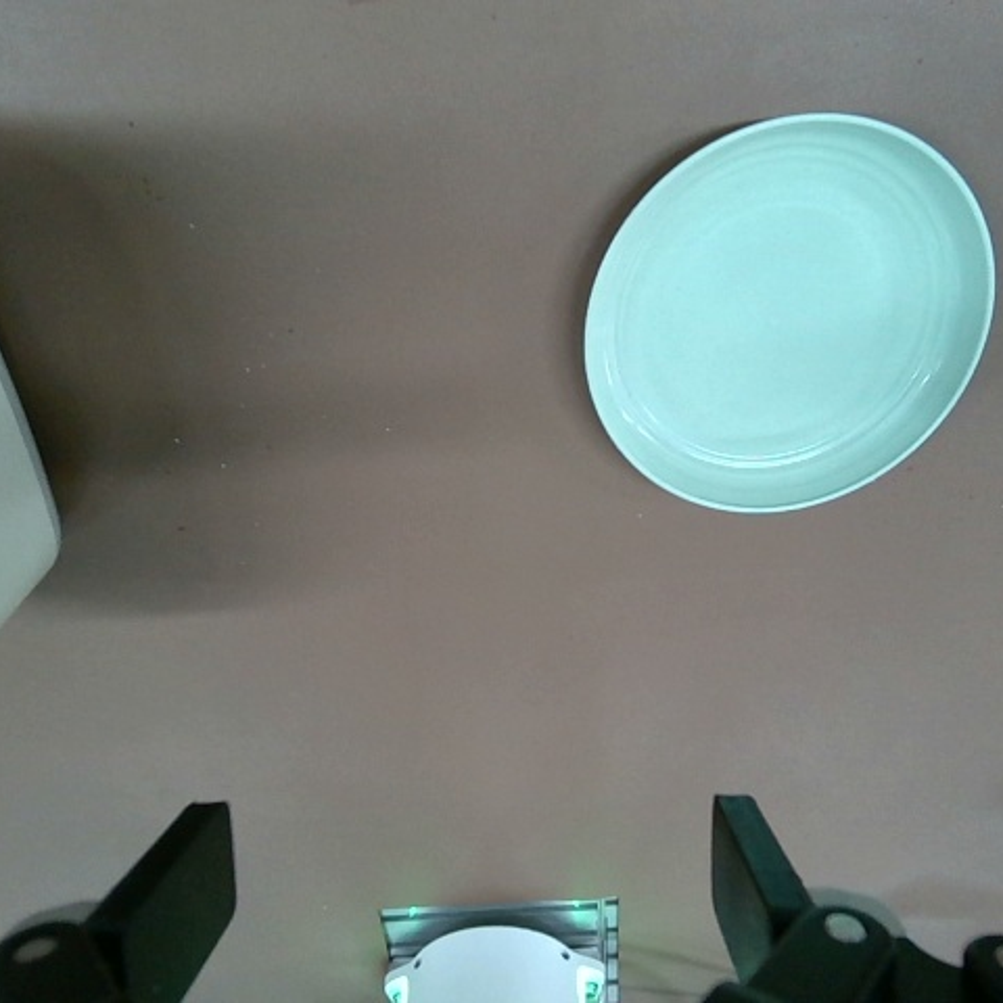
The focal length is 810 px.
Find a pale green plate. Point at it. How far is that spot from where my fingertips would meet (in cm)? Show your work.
Where the fingertips would meet: pixel (478, 815), depth ≈ 16.4 cm
Pale green plate: pixel (788, 312), depth ≈ 40.4 cm
Forward = object depth - fingertip depth = 40.4 - 16.4 = 24.0 cm
Right of the fingertips ≈ 14.0 cm
Down from the fingertips ≈ -16.1 cm
Distance = √(forward² + right² + down²) = √(24.0² + 14.0² + (-16.1)²) = 32.1 cm
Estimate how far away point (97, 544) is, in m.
0.471
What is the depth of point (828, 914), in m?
0.108
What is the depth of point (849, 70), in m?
0.355
